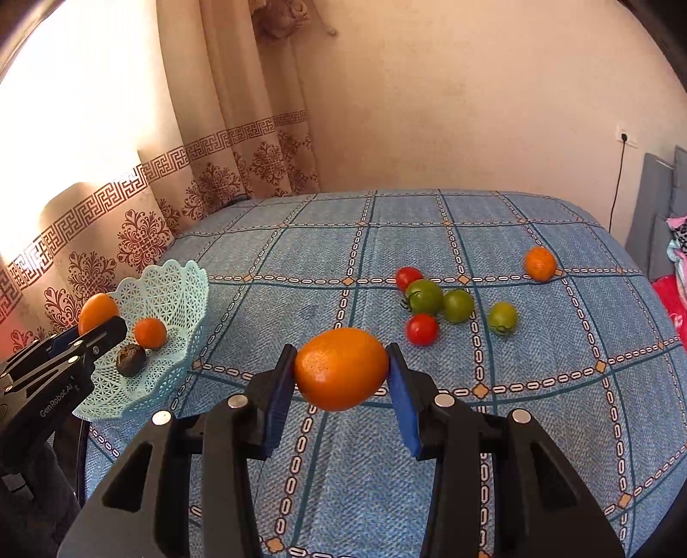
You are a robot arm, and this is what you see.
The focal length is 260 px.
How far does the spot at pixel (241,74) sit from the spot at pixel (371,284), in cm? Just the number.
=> 71.7
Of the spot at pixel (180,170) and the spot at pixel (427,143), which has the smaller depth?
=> spot at pixel (180,170)
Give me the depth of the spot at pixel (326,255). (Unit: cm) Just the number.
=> 33.0
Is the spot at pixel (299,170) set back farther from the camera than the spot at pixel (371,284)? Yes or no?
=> Yes.
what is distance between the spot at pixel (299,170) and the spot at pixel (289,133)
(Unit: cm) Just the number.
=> 17.2
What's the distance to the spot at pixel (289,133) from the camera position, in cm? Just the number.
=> 94.4
